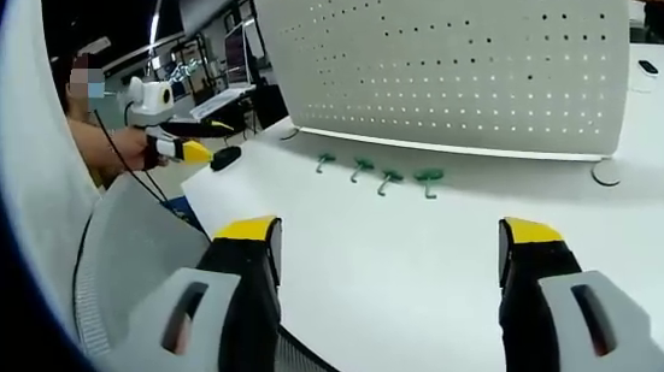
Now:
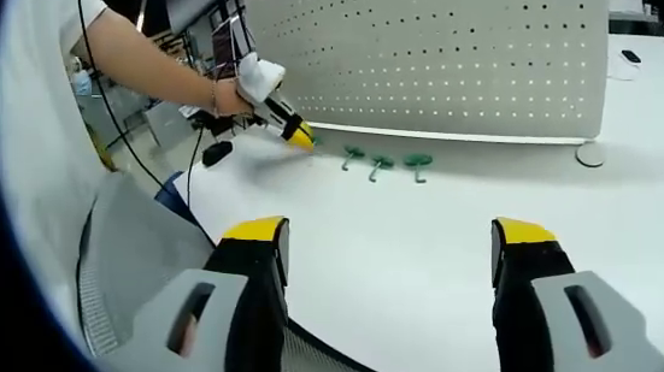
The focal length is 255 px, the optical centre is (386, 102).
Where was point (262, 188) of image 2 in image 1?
[267, 196]
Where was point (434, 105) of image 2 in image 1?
[447, 117]
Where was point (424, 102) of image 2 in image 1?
[437, 115]
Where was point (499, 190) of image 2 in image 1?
[512, 209]
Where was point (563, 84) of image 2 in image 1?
[581, 99]
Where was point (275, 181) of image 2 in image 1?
[282, 190]
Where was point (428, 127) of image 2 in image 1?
[440, 139]
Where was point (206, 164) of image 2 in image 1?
[214, 168]
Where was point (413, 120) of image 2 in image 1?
[426, 133]
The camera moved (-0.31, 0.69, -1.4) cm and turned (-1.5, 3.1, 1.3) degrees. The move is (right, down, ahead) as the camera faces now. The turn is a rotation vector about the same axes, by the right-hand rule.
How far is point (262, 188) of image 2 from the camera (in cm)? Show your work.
In image 1: (267, 196)
Lens distortion: too large to triangulate
Depth ≈ 40.2 cm
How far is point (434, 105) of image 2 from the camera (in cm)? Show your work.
In image 1: (447, 117)
Lens distortion: small
Corrected for the turn = (447, 117) rotated by (1.5, -3.1, -1.3) degrees = (433, 109)
Disparity in y = 109 - 105 = 4 px, too small to triangulate
Depth ≈ 41.0 cm
